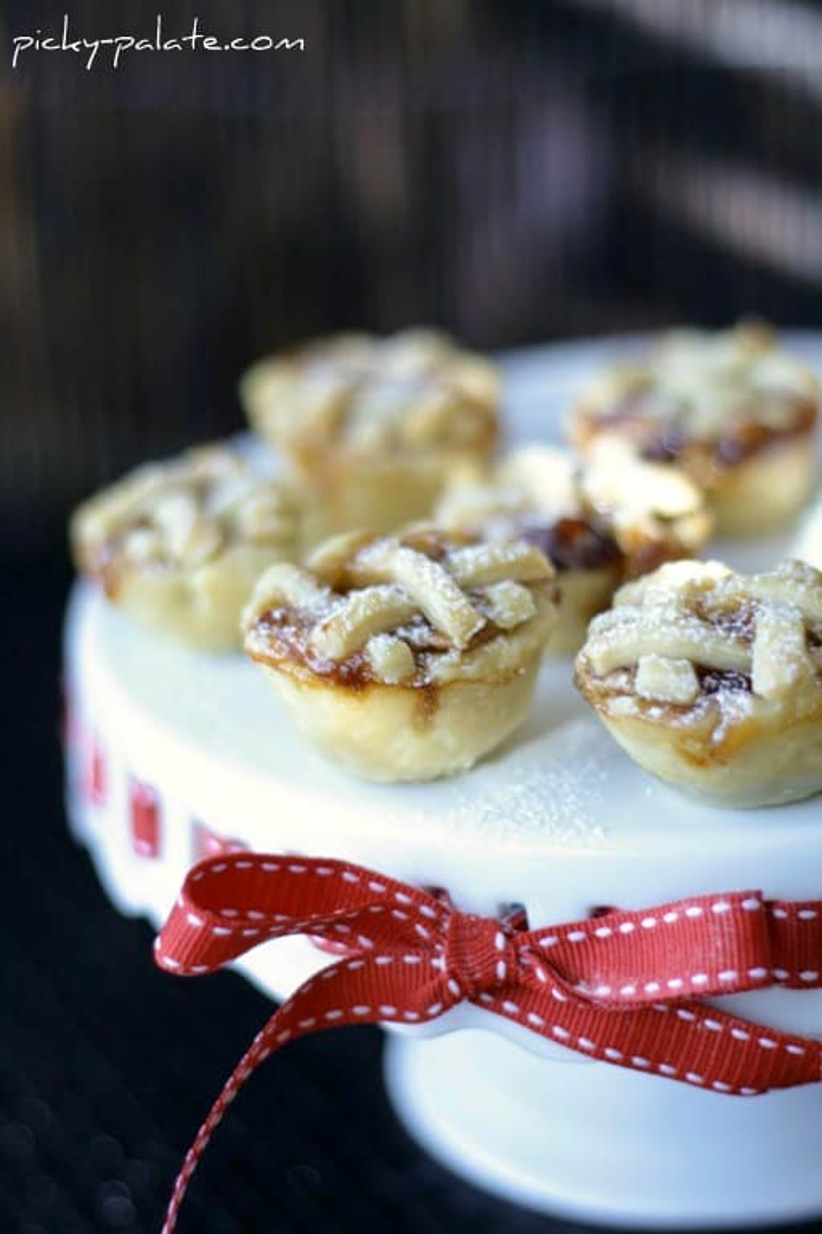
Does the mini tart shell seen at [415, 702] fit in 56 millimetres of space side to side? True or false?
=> true
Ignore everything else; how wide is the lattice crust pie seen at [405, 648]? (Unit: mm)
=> approximately 47 millimetres
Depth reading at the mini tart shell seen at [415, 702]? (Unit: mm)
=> approximately 392 millimetres
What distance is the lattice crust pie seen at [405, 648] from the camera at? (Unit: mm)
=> approximately 392 millimetres
